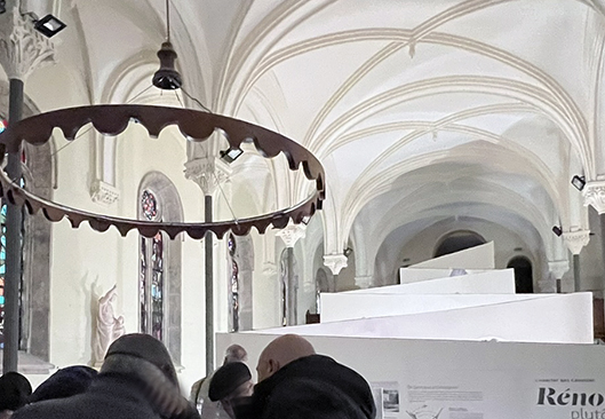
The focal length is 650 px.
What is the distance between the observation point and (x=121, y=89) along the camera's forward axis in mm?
10451

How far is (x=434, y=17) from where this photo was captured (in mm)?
10313

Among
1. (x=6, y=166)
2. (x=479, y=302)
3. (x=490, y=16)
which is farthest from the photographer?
(x=490, y=16)

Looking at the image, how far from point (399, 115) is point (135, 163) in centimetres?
613

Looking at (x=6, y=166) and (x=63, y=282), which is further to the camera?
(x=63, y=282)

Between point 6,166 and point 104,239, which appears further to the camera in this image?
point 104,239

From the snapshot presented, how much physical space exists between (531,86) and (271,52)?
17.2 feet

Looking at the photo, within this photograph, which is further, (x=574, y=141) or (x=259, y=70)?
(x=574, y=141)

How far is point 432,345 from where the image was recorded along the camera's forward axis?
4.57 meters

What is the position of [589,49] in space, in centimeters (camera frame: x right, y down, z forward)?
(452, -245, 1097)

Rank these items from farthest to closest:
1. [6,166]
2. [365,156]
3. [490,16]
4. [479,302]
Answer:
[365,156] > [490,16] > [479,302] > [6,166]

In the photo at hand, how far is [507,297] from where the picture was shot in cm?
651

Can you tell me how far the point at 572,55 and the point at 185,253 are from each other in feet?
24.3

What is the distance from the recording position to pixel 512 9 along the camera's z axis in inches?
408

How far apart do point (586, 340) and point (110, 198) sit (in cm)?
691

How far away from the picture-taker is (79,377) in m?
1.97

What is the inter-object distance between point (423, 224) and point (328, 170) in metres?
9.65

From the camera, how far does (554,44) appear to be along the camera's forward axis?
1116 cm

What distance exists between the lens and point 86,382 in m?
1.97

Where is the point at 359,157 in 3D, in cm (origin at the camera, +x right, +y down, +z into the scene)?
(133, -116, 1591)

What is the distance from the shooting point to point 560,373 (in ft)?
13.8

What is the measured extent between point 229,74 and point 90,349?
4.31 metres

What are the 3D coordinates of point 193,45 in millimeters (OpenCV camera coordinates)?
(-1442, -2096, 8817)
